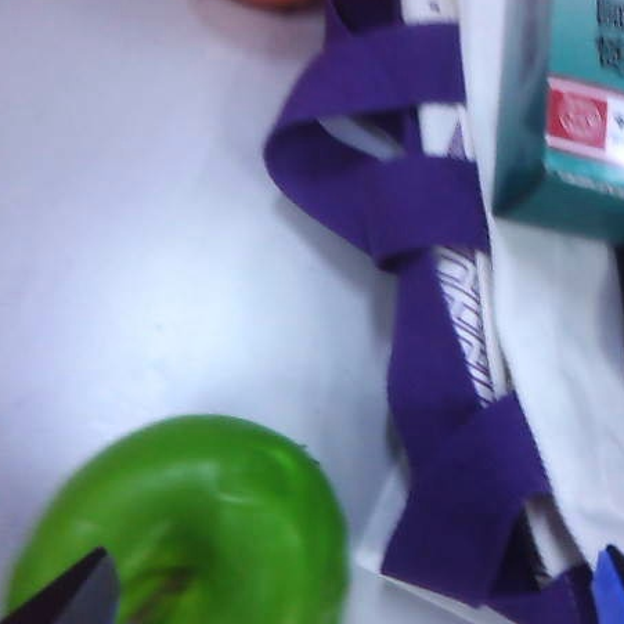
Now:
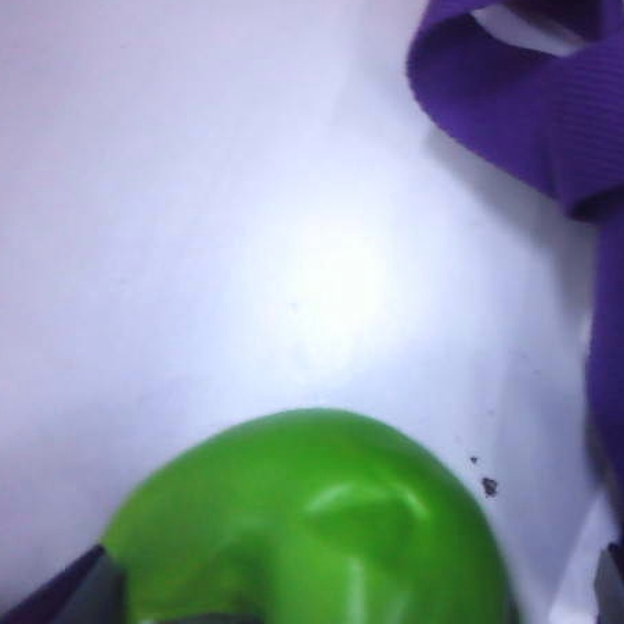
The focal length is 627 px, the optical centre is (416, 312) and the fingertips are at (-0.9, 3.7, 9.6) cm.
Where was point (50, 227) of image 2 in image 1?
out of view
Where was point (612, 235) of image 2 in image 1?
[406, 282]
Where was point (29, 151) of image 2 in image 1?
out of view
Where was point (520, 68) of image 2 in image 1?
[353, 162]
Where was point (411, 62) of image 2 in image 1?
[268, 150]
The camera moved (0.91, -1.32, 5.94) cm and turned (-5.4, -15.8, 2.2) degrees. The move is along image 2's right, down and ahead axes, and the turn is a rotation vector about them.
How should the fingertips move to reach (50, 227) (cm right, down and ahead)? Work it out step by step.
Same point in image 1: out of view, so can't triangulate
Estimated depth ≈ 19.0 cm
Right of the camera = (x - centre x) × depth / focal length = (50 - 416) × 19.0 / 627 = -11.1 cm
Down from the camera = (y - centre y) × depth / focal length = (227 - 312) × 19.0 / 627 = -2.6 cm
From the fingertips = (right, down, depth) - fingertips = (-11.1, -2.6, 19.0) - (-0.9, 3.7, 9.6) = (-10.2, -6.3, 9.4) cm
Between the fingers? no
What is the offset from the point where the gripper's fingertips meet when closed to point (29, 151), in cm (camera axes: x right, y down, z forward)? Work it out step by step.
Same point in image 1: out of view, so can't triangulate
Estimated depth ≈ 19.9 cm
Right of the camera = (x - centre x) × depth / focal length = (29 - 416) × 19.9 / 627 = -12.3 cm
Down from the camera = (y - centre y) × depth / focal length = (151 - 312) × 19.9 / 627 = -5.1 cm
From the fingertips = (right, down, depth) - fingertips = (-12.3, -5.1, 19.9) - (-0.9, 3.7, 9.6) = (-11.4, -8.8, 10.3) cm
Between the fingers? no
